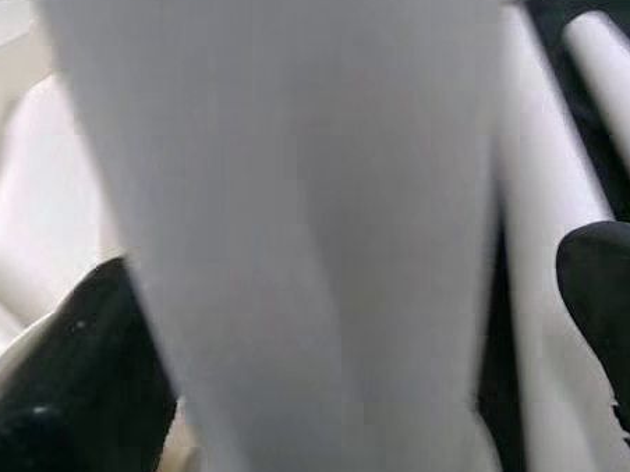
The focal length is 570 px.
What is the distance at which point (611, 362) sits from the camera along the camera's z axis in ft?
0.25

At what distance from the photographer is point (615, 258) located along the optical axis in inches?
3.14

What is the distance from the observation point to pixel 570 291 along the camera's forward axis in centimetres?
9.4

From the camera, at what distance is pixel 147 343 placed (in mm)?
71

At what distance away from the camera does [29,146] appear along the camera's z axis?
288 millimetres
